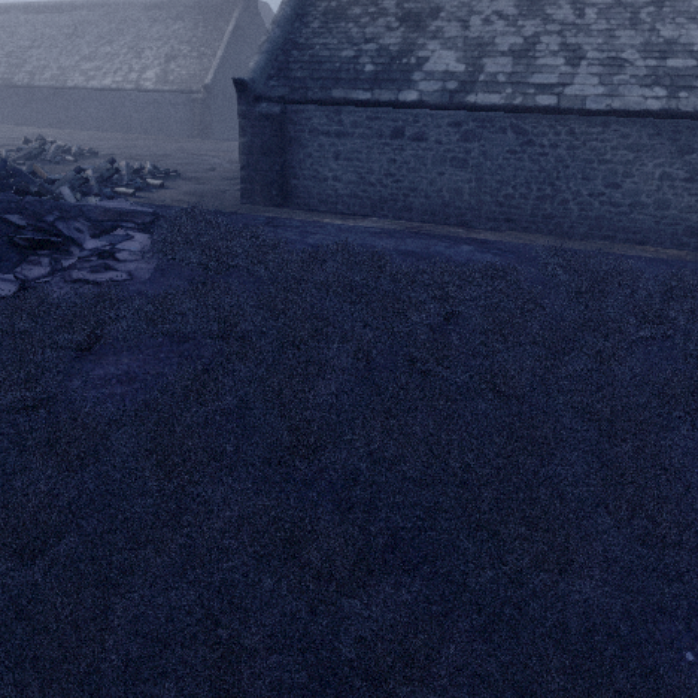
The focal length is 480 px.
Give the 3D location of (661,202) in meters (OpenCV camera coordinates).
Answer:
(6.87, -3.30, 10.92)

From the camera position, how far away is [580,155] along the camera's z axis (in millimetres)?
10896

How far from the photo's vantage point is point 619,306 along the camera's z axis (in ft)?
23.3

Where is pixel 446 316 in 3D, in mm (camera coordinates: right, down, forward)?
(1371, -485, 6944)

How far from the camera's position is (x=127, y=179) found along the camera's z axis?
14.8 meters

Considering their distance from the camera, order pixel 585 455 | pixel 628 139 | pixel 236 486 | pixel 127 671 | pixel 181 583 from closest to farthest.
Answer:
pixel 127 671, pixel 181 583, pixel 236 486, pixel 585 455, pixel 628 139

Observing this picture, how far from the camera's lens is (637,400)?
4.97m

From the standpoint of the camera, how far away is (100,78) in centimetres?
3036

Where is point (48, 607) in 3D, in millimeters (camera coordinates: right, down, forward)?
(-1682, 1432, 2653)

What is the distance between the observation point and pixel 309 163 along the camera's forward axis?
12.6m

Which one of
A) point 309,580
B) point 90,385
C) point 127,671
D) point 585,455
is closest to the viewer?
point 127,671

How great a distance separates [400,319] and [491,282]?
1798 millimetres

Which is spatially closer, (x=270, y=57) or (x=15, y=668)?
(x=15, y=668)

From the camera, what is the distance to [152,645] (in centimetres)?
245

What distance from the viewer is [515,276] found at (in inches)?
323

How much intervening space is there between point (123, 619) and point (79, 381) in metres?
2.87

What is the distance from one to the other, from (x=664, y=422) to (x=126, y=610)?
14.2 feet

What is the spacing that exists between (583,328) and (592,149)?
22.0 feet

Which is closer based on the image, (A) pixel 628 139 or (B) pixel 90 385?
(B) pixel 90 385

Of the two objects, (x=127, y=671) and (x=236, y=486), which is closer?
(x=127, y=671)

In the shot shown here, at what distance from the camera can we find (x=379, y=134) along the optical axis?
11830 mm

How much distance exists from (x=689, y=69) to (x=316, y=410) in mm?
11550

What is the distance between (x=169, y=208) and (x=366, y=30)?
711cm
